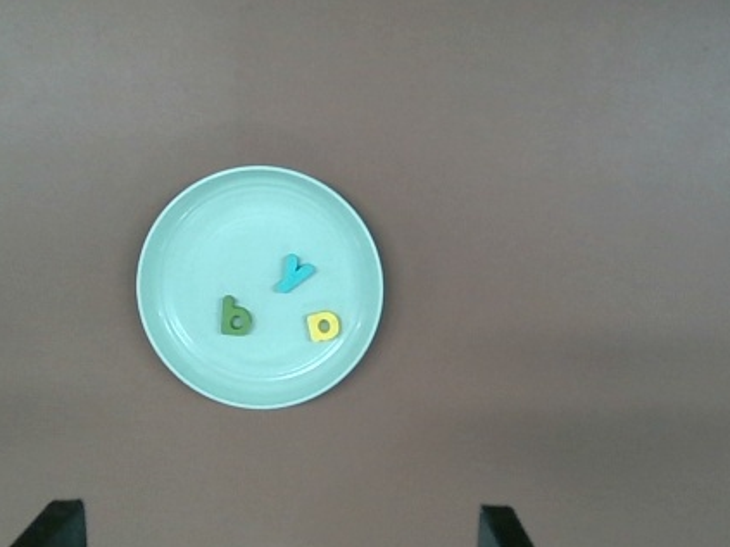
Q: Alignment to the blue plate seen at (261, 266), two components please: lateral and vertical. Roughly is fine.
A: About 4 centimetres to the left and 2 centimetres up.
Q: Is the blue plate seen at (261, 266) still farther away than 90 centimetres along the line the tool tip is pointing? Answer yes or no.
A: No.
